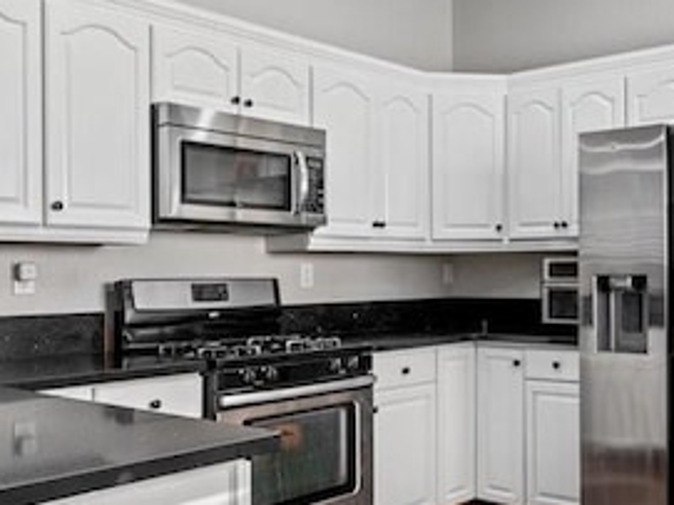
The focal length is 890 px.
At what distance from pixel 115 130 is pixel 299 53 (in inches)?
38.7

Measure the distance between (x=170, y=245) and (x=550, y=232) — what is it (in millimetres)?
1813

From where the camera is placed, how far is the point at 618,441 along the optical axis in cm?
354

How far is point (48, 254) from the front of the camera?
138 inches

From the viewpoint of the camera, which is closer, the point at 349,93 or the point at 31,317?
the point at 31,317

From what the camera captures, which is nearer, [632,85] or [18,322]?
[18,322]

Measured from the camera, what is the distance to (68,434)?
1.73m

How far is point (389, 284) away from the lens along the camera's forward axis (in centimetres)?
483

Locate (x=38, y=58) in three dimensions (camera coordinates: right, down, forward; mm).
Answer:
(-966, -643, 3200)

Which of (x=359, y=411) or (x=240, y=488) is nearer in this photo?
(x=240, y=488)

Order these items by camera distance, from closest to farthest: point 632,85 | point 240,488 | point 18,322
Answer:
point 240,488 → point 18,322 → point 632,85

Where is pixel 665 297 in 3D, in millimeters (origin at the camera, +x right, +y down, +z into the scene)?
(1300, 176, 3368)

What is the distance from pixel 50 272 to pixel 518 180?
2.26 metres

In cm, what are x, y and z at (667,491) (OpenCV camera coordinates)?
(131, 95, 336)

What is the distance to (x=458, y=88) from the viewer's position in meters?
4.60

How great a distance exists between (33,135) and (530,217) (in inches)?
92.7

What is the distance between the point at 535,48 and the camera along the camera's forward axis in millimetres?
4877

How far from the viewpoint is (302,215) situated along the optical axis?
12.8 ft

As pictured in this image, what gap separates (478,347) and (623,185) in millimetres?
1206

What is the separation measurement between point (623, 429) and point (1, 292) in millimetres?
2405

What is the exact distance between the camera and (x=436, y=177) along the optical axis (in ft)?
14.9

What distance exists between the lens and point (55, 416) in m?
1.93

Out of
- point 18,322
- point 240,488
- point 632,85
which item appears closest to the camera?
point 240,488
